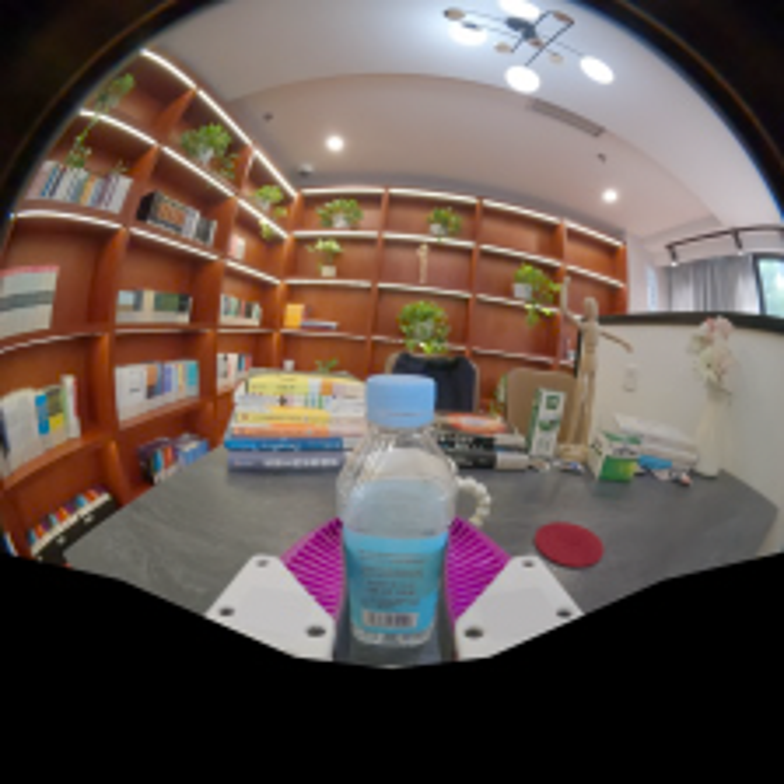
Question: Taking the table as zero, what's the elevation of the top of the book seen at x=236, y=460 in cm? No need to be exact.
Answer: The top of the book seen at x=236, y=460 is 2 cm above the table.

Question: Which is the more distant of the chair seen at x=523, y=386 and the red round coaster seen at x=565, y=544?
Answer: Of the chair seen at x=523, y=386 and the red round coaster seen at x=565, y=544, the more distant from the viewpoint is the chair.

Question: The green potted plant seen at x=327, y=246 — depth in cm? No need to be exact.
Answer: The camera is separated from the green potted plant seen at x=327, y=246 by 235 cm.

